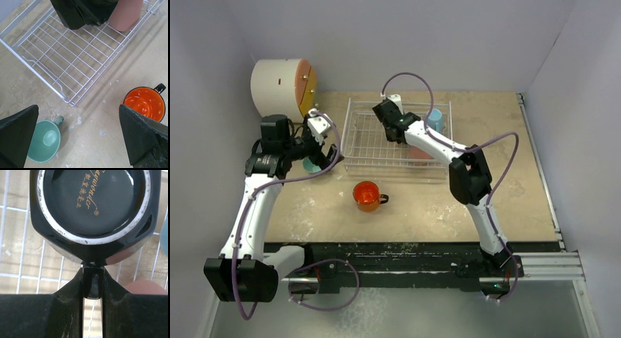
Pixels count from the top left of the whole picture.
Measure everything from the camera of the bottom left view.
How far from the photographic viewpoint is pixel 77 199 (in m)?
0.09

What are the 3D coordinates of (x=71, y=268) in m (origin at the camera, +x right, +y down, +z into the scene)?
(-0.021, 0.024, 0.233)

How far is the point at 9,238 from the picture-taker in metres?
0.22

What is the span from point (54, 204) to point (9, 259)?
17.4 centimetres

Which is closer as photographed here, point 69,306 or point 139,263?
point 69,306

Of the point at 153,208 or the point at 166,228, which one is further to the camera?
the point at 166,228

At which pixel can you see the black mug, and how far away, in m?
(92,208), 0.089 m

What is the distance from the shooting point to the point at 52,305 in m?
0.04

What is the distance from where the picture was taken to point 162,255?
0.24m

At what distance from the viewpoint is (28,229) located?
222 millimetres

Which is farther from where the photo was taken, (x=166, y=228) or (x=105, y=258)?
(x=166, y=228)

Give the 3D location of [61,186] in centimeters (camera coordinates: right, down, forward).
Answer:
(-1.4, -4.3, 9.0)

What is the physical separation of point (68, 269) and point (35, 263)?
0.176ft

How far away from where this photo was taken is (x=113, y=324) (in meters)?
0.06

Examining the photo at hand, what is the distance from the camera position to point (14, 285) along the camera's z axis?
232 mm

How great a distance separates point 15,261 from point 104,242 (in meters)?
0.19

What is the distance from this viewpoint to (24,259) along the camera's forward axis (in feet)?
0.74
